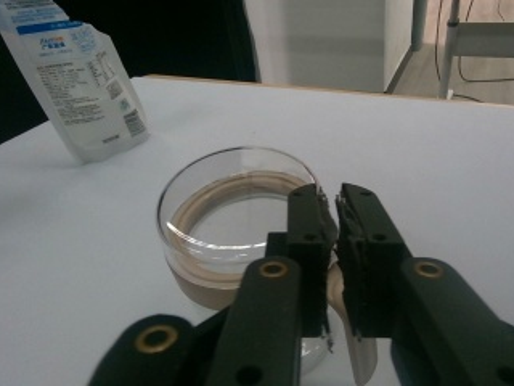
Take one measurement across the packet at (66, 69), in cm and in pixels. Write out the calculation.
Actual size ≈ 9.2 cm
Opposite edges: (33, 88), (112, 45)
Size in the image = √((112 - 33)² + (88 - 45)²) = 90 px
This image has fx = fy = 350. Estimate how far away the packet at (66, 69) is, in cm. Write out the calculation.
Distance = focal length × actual size / size in the image = 350 × 9.2 / 90 = 35.8 cm
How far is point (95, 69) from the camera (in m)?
0.37
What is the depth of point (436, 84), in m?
1.93
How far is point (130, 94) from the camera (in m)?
0.42
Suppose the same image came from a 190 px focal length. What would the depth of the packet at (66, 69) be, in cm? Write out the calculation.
Distance = focal length × actual size / size in the image = 190 × 9.2 / 90 = 19.4 cm
